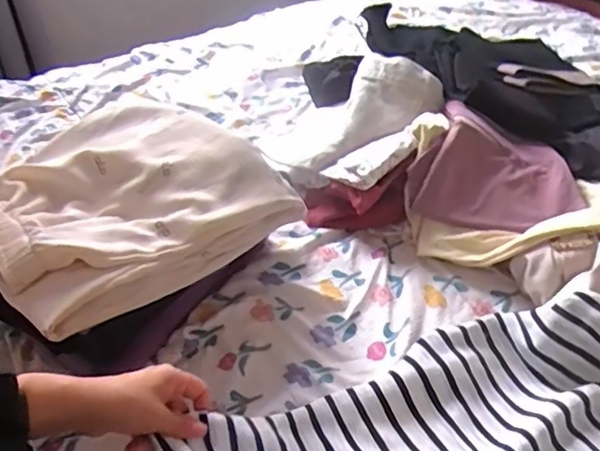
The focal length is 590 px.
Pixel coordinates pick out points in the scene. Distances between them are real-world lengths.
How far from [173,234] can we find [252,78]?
1.820 feet

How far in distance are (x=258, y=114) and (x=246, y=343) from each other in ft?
1.645

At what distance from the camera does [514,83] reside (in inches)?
38.70

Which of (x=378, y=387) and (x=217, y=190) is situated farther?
(x=217, y=190)

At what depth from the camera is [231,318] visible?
0.699 m

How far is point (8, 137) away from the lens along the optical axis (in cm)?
97.9

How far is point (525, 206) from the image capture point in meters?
0.777

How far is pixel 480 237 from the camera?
0.746 metres

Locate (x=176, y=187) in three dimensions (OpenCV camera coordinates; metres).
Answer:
(-0.143, -0.044, 0.673)

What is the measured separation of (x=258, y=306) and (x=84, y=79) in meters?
0.701

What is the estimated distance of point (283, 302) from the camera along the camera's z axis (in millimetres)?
725

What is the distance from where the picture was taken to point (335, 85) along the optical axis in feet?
3.217

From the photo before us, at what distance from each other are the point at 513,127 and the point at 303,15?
62.6 cm

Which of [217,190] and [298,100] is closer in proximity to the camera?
[217,190]

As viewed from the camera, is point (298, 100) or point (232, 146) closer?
point (232, 146)

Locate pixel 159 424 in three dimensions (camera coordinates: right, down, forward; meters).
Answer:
(-0.122, 0.172, 0.503)

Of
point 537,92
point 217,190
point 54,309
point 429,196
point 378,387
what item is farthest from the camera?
point 537,92

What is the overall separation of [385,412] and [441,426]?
0.055m

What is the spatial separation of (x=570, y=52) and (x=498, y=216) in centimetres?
60.5

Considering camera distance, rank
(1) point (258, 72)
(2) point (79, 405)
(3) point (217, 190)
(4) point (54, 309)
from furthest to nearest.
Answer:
1. (1) point (258, 72)
2. (3) point (217, 190)
3. (4) point (54, 309)
4. (2) point (79, 405)

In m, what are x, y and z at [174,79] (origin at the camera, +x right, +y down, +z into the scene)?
(-0.248, -0.289, 1.150)

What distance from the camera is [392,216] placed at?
822 mm

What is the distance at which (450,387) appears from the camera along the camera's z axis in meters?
0.614
